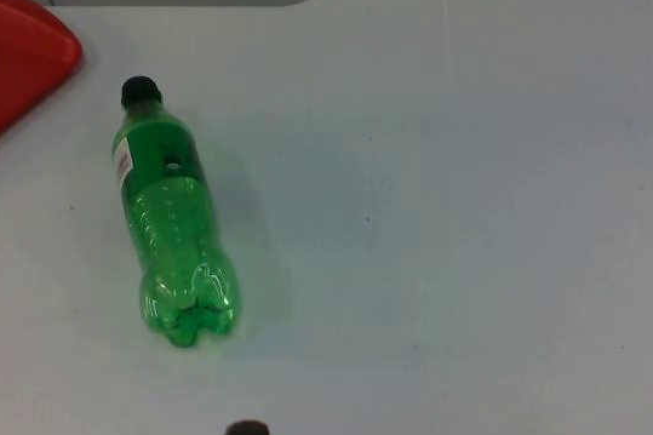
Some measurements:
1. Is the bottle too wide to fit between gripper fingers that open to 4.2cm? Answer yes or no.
Yes.
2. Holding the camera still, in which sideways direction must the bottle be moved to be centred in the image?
Right.
